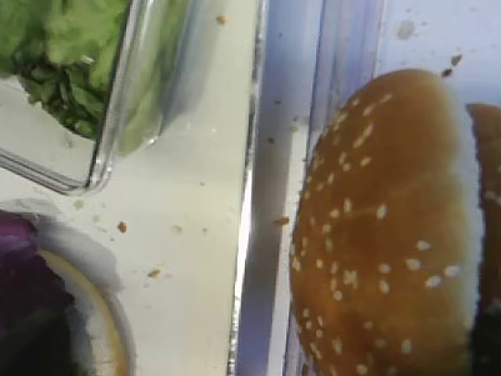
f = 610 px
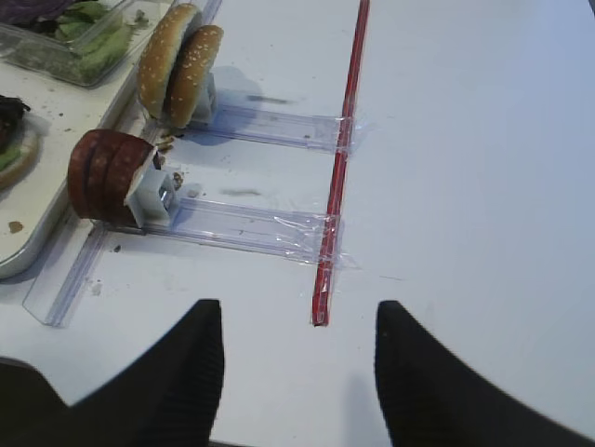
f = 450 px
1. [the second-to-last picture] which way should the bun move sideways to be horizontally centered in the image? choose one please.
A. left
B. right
A
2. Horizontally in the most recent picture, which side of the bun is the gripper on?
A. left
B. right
B
